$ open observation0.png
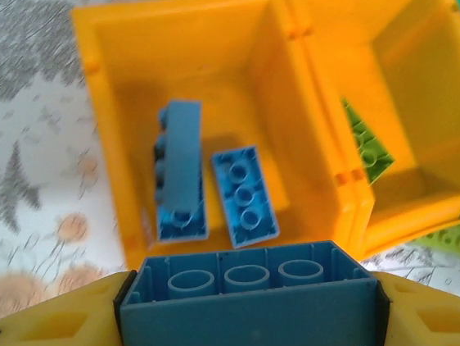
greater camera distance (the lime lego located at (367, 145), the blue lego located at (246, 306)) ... The lime lego.
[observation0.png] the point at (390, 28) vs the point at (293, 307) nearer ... The point at (293, 307).
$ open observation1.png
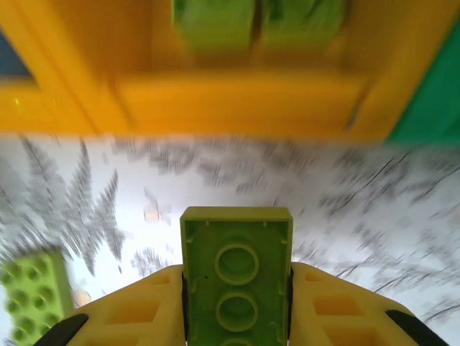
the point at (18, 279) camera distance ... 0.155 metres.
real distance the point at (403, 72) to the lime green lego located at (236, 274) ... 0.080 metres.
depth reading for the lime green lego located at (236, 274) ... 0.082 metres.
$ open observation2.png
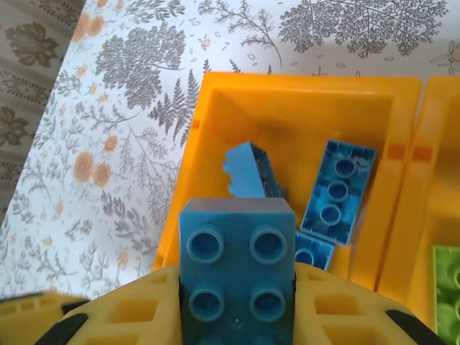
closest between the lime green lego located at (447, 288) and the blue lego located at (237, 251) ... The blue lego.
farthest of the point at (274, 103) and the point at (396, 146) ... The point at (274, 103).
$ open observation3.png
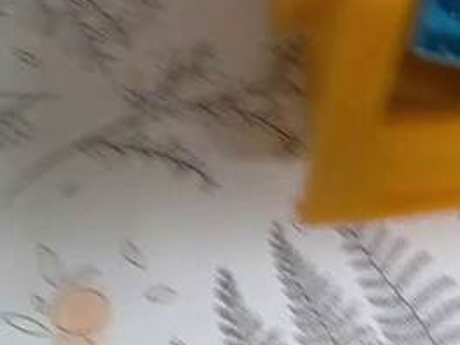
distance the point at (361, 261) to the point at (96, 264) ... 0.069 metres.
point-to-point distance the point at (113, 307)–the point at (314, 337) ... 0.052 metres.
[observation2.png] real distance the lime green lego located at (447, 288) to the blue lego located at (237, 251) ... 0.142 metres.
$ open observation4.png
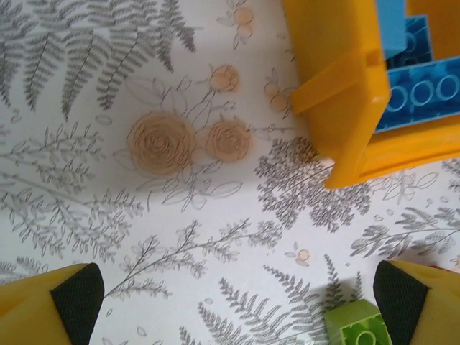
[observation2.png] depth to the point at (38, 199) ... 0.397 metres.
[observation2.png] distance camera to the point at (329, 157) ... 0.190 metres.
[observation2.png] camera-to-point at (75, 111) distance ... 0.385 metres.
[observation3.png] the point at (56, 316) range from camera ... 0.171 metres.
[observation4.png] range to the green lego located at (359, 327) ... 0.170 metres.
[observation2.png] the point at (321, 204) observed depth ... 0.188 metres.
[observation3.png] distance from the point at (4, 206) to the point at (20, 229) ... 0.007 metres.
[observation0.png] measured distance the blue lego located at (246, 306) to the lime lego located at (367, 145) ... 0.197 metres.
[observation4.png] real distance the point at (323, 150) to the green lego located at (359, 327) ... 0.111 metres.
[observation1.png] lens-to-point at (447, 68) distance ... 0.083 metres.
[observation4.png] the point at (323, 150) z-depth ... 0.176 metres.
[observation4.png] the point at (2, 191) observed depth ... 0.153 metres.
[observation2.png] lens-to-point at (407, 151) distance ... 0.119 metres.
